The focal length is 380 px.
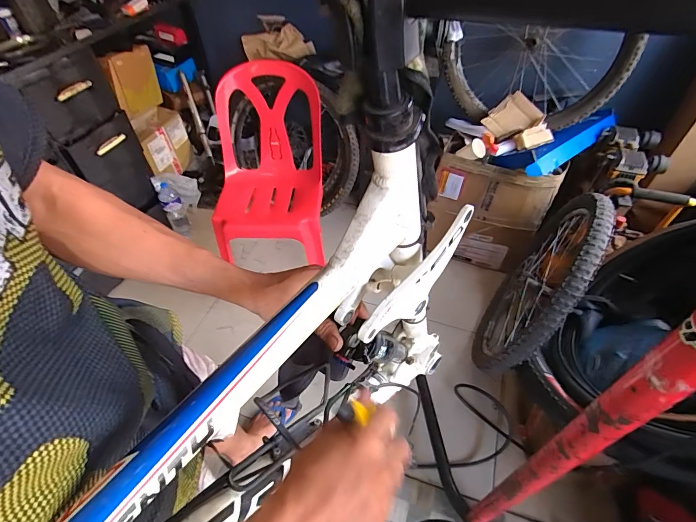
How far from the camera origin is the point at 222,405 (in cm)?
27.8

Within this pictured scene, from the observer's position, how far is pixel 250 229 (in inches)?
51.83

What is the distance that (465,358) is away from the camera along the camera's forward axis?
141.1cm

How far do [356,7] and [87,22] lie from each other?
1.69 metres

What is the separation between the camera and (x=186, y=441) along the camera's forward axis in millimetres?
264

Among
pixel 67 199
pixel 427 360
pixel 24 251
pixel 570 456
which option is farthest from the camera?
pixel 427 360

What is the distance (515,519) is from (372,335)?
104.5 centimetres

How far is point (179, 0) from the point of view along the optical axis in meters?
1.62

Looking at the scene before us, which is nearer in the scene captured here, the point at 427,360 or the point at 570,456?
the point at 570,456

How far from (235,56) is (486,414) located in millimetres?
1834

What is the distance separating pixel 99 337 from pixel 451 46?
59.31 inches

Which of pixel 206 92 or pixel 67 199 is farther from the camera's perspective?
pixel 206 92

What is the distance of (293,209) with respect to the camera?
1.47 meters

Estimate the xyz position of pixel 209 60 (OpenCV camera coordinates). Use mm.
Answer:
(-652, -942, 1791)

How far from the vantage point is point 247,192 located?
1482 mm

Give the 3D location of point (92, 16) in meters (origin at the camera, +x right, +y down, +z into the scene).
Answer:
(-0.945, -0.901, 1.406)

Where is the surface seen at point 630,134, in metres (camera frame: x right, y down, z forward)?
(0.994, -0.443, 1.341)

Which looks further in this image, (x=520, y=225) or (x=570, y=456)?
(x=520, y=225)

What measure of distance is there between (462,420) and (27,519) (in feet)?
4.08

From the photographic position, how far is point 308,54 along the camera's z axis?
1586 millimetres

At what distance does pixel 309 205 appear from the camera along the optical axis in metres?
1.47

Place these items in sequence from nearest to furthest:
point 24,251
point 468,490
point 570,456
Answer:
point 24,251, point 570,456, point 468,490

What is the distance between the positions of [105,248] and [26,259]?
5.30 inches
